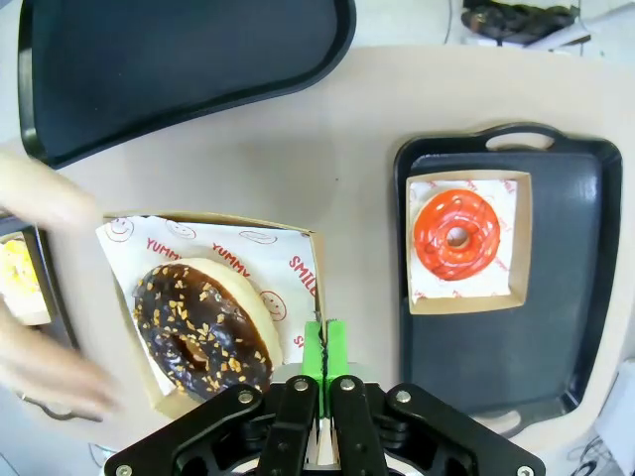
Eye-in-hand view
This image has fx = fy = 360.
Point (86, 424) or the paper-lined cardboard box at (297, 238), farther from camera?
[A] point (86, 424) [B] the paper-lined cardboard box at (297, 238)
A
